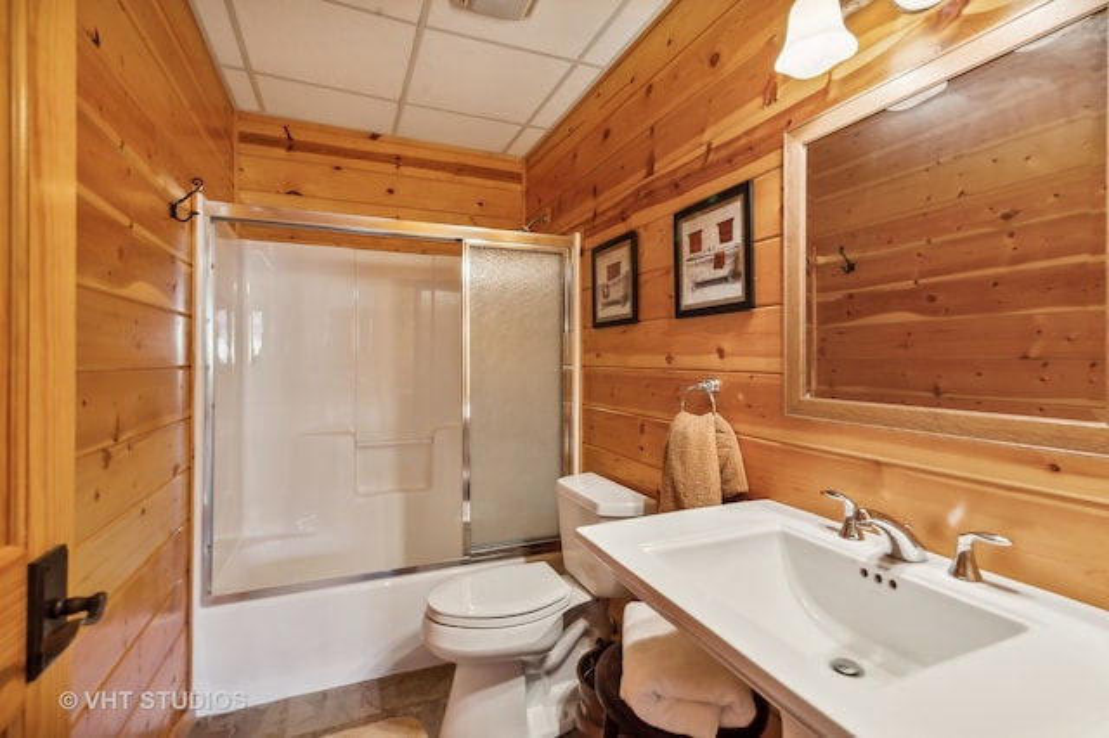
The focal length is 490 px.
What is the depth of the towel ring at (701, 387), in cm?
140.9
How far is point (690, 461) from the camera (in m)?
1.296
